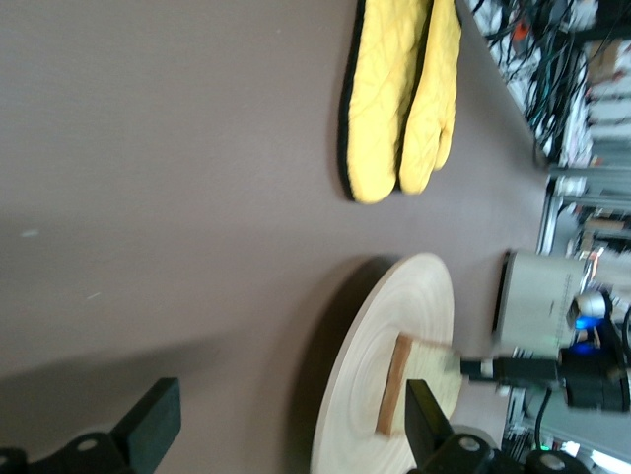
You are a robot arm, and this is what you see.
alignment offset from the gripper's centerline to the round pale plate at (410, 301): right by 11.3 centimetres, down by 2.8 centimetres
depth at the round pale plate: 42.6 centimetres
